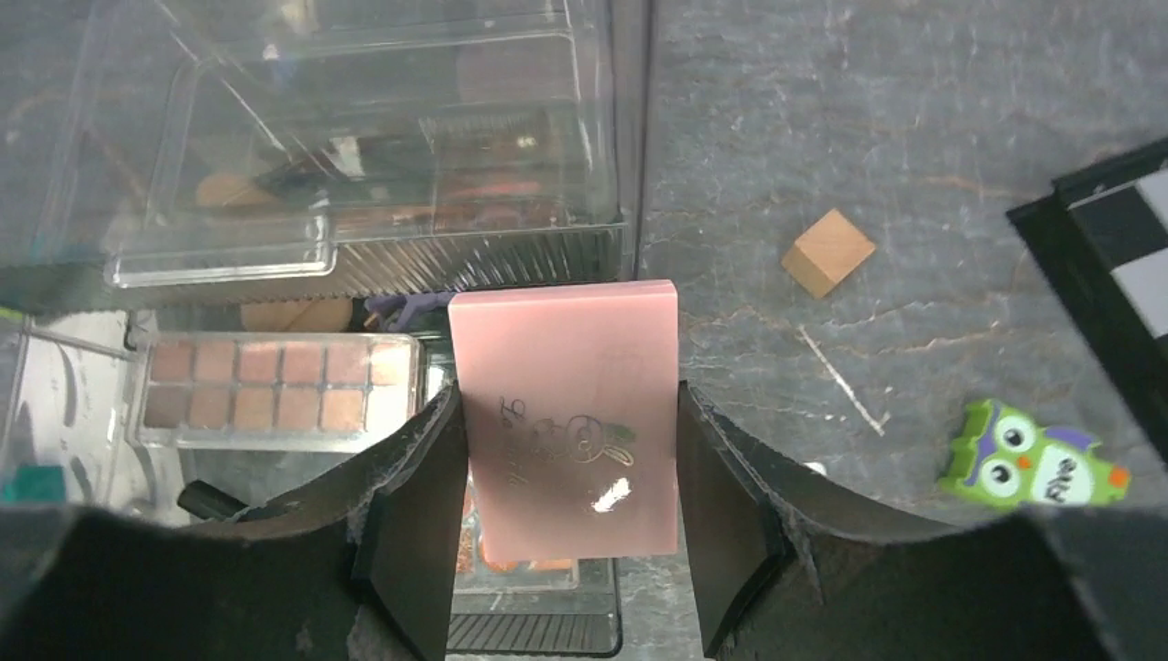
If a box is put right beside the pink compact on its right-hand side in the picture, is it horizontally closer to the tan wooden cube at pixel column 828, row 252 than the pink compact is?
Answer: yes
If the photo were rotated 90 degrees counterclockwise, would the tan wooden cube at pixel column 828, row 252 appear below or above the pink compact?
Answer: above
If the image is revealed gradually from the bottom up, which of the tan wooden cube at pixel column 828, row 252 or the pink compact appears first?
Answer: the pink compact
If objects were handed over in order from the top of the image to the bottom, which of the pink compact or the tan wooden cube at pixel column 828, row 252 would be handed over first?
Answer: the tan wooden cube
